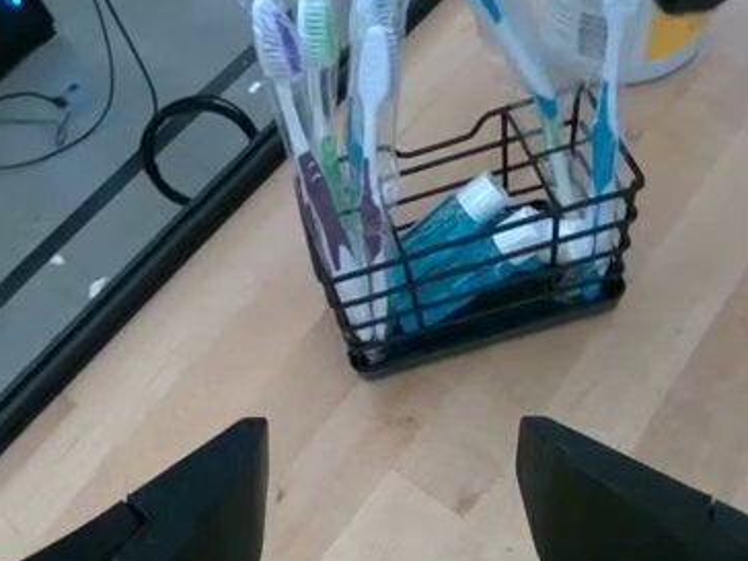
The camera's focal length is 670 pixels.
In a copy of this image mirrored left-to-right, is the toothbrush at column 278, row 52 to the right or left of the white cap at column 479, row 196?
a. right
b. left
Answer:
a. right
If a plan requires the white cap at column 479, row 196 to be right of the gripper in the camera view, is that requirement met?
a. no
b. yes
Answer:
b. yes
